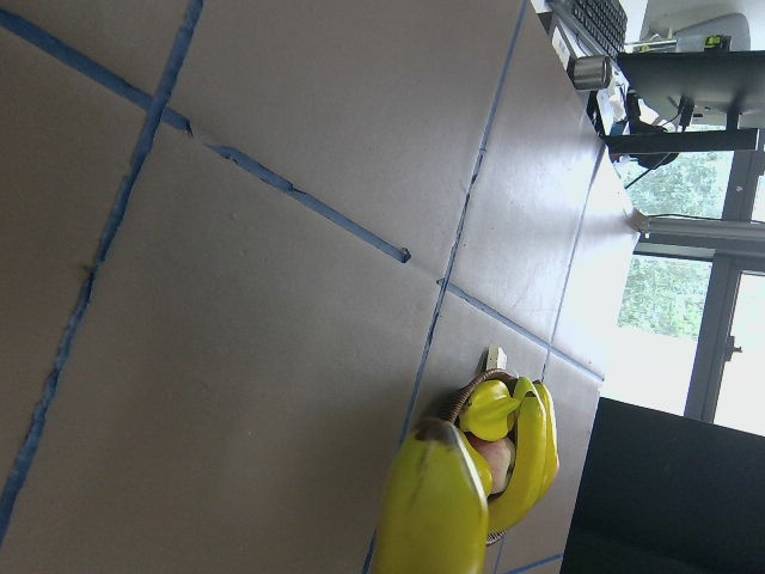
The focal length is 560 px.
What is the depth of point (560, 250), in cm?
94.8
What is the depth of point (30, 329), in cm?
31.0
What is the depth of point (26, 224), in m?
0.301
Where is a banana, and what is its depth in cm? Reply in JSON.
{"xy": [432, 529], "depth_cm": 15.9}
